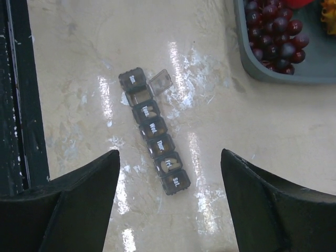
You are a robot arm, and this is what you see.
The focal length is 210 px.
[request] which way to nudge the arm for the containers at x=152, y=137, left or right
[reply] left
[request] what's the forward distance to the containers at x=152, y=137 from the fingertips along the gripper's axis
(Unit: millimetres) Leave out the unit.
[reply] 106
